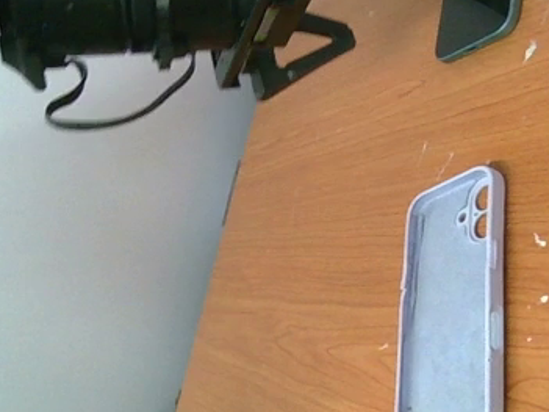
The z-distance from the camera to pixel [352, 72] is 54.5 cm.
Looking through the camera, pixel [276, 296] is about 54.8 cm away.
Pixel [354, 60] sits 54.9 cm from the camera.
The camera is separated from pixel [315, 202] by 53.4 cm.
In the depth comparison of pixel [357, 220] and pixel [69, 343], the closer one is pixel [357, 220].
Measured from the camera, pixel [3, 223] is 69.3 cm away.
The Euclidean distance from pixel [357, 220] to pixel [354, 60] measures 16.2 cm.
